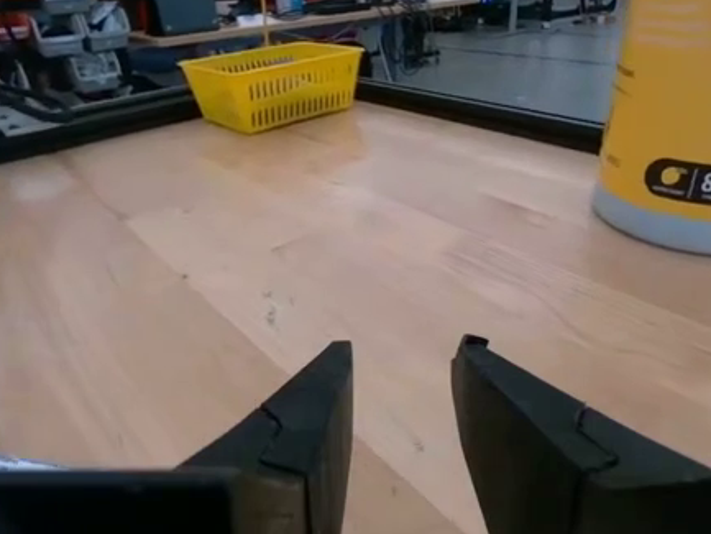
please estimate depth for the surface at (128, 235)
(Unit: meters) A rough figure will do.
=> Its depth is about 0.31 meters.
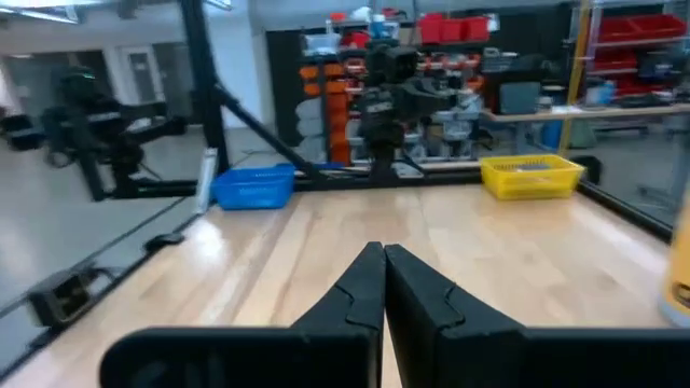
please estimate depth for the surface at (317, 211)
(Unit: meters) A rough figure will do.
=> Its depth is about 0.59 meters.
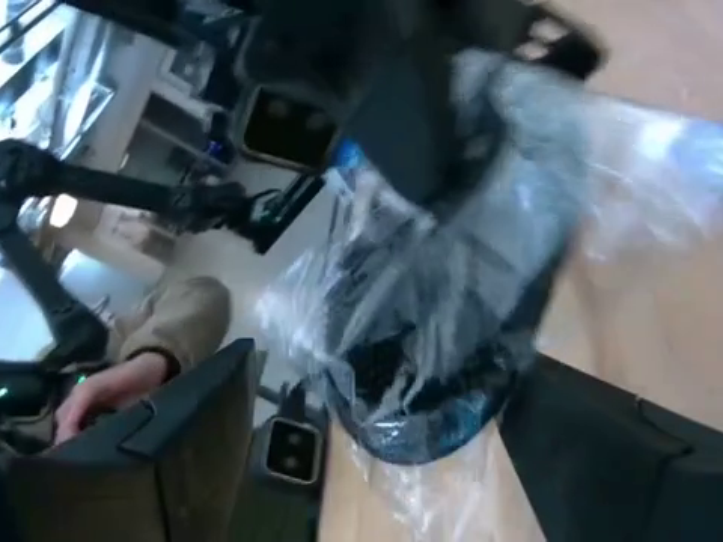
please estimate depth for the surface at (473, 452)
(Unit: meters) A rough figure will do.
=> Its depth is about 0.26 meters.
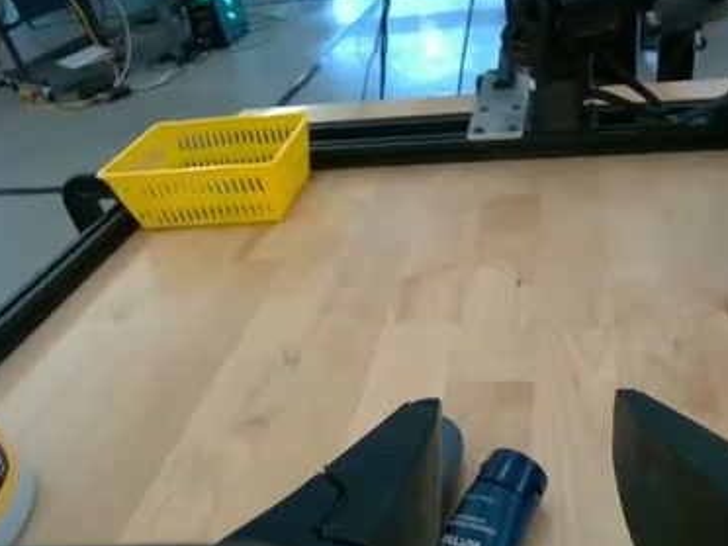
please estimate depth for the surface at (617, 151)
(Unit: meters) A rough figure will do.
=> Its depth is about 0.53 meters.
